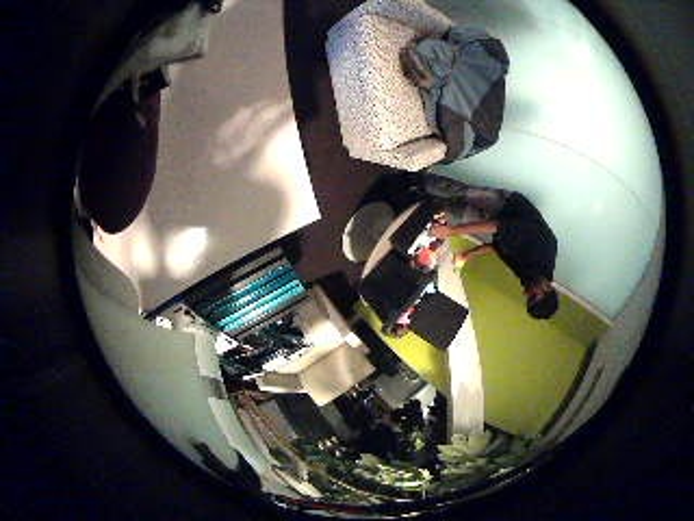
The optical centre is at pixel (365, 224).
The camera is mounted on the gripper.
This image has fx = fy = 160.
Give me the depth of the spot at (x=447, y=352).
roughly 1033 millimetres
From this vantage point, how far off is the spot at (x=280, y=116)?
roughly 168 millimetres
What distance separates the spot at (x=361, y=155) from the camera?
roughly 894 millimetres
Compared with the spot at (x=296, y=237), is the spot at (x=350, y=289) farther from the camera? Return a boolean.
true
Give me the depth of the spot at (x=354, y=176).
roughly 1191 millimetres
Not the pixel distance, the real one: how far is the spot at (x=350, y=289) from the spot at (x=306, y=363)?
roughly 874 millimetres
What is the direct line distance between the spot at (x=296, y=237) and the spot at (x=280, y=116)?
roughly 1011 millimetres
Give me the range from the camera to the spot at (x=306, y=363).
roughly 1017 millimetres
